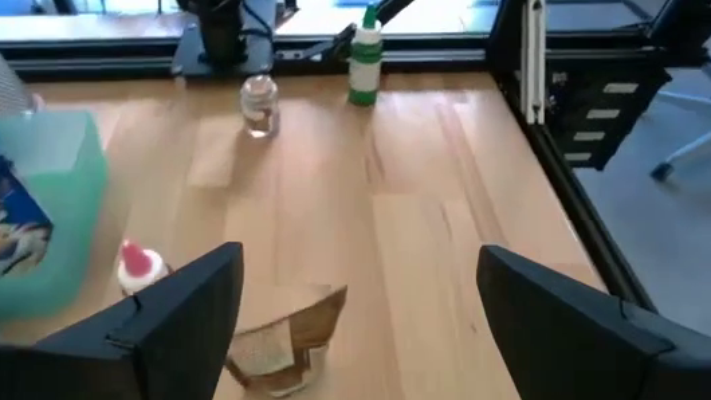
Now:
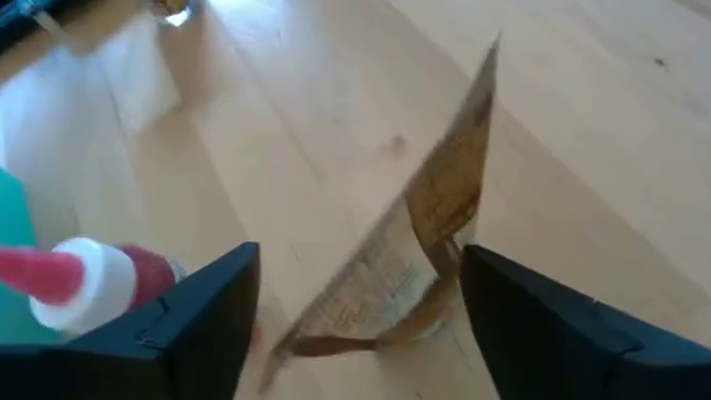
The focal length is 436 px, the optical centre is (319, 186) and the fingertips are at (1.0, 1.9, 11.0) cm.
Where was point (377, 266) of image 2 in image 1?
[267, 339]
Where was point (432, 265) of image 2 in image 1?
[293, 356]
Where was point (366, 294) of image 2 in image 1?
[257, 349]
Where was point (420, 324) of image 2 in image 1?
[274, 385]
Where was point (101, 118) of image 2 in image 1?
[177, 163]
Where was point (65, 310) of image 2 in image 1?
[135, 280]
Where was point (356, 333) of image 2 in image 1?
[242, 366]
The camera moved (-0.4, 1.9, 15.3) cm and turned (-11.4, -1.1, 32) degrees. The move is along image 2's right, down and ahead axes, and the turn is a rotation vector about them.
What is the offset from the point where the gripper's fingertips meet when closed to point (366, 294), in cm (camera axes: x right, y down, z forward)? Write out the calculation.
Match in image 1: (257, 349)
Lens distortion: small, but the point shifts too little to triangulate reliably
Depth ≈ 11.7 cm
Right of the camera = (x - centre x) · depth / focal length = (366 - 319) · 11.7 / 436 = 1.3 cm
Down from the camera = (y - centre y) · depth / focal length = (294 - 186) · 11.7 / 436 = 2.9 cm
From the fingertips = (right, down, depth) - fingertips = (1.3, 2.9, 11.7) - (1.0, 1.9, 11.0) = (0.3, 1.0, 0.7) cm
Between the fingers? maybe
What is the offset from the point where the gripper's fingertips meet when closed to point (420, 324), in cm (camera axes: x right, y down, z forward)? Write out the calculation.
Match in image 1: (274, 385)
Lens distortion: small
Corrected for the turn = (274, 385) rotated by (11.4, 1.1, -32) degrees = (367, 284)
Shift in x = 367 - 420 = -53 px
Pixels from centre = 367 - 319 = 48 px
Depth = (focal length · move right - pixels from centre · move ahead) / shift = (436 · (-0.4) - 48 · 15.3) / (-53) = (-174.4 - 734.4) / (-53) = -908.8 / (-53) = 17.1 cm
Right of the camera = (x - centre x) · depth / focal length = (420 - 319) · 17.1 / 436 = 4.0 cm
Down from the camera = (y - centre y) · depth / focal length = (324 - 186) · 17.1 / 436 = 5.4 cm
From the fingertips = (right, down, depth) - fingertips = (4.0, 5.4, 17.1) - (1.0, 1.9, 11.0) = (3.0, 3.5, 6.1) cm
Between the fingers? no
